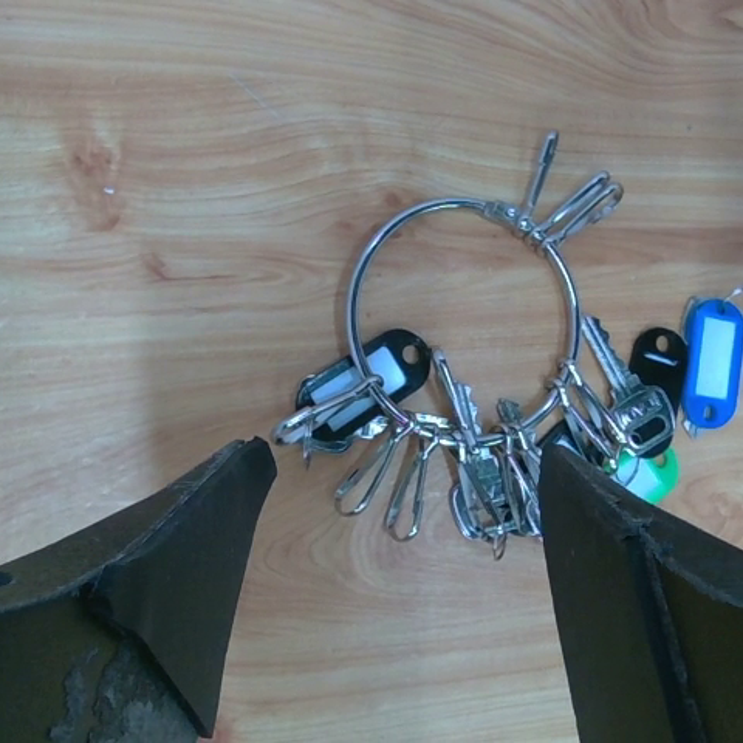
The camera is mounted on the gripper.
Prompt: Of the blue tag at (715,324) and the green tag at (647,475), which do my fingertips lie closer to?
Response: The green tag.

